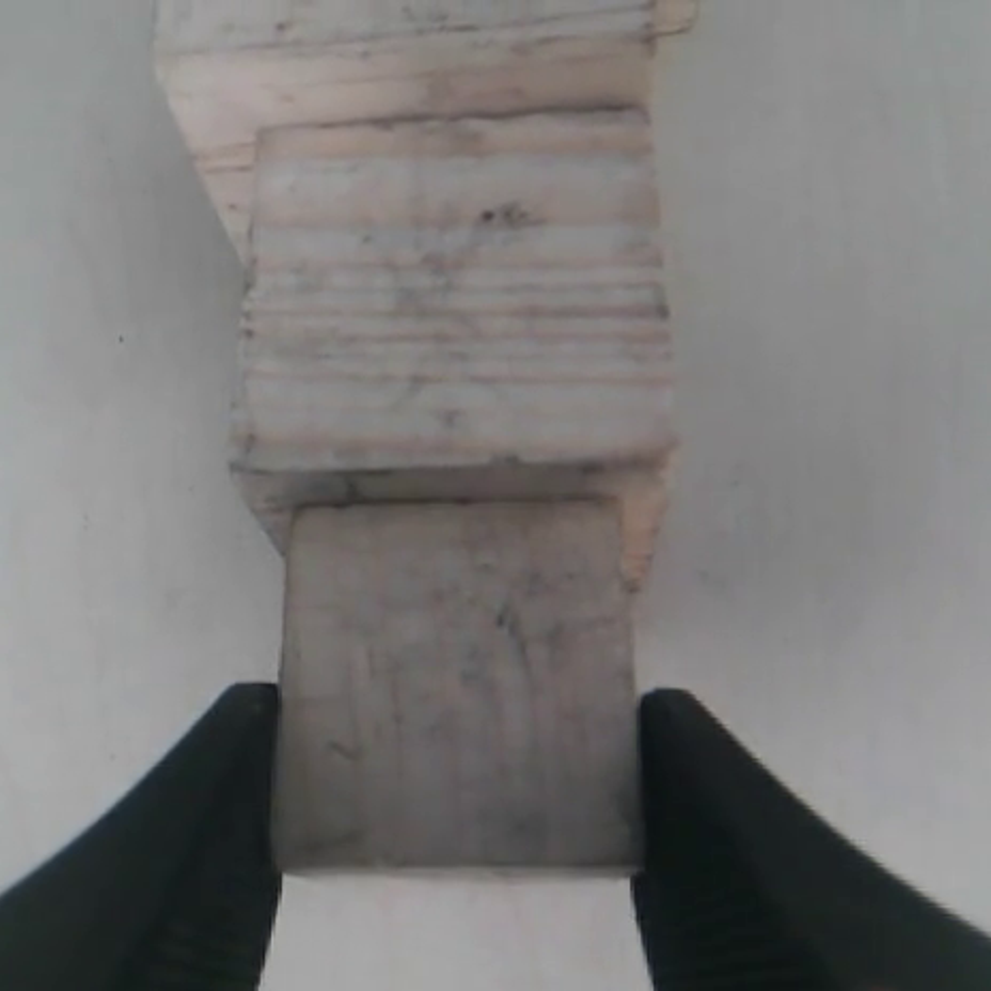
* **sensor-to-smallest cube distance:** 0.115 m.
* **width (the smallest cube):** 0.039 m.
